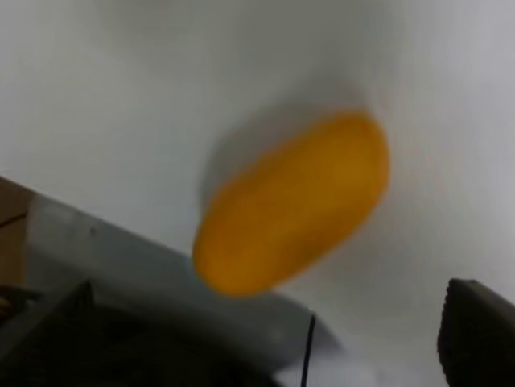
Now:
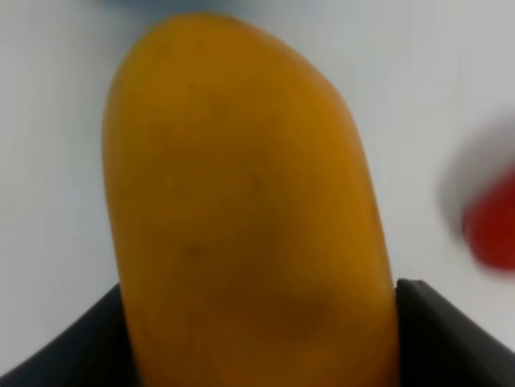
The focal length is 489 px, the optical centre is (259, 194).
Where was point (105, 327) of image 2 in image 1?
on the gripper
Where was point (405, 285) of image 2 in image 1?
on the gripper
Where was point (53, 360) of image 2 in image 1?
on the gripper
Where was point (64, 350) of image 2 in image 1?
on the gripper
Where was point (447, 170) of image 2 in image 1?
out of view
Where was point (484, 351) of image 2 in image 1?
on the gripper
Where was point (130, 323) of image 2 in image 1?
on the gripper
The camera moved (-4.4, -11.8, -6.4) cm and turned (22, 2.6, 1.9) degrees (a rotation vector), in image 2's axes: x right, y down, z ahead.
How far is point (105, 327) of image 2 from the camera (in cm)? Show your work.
Match in image 1: it moves with the camera, so can't triangulate
Depth by eye ≈ 9.3 cm
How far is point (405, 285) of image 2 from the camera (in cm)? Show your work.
Match in image 1: it moves with the camera, so can't triangulate
Depth by eye ≈ 11.5 cm
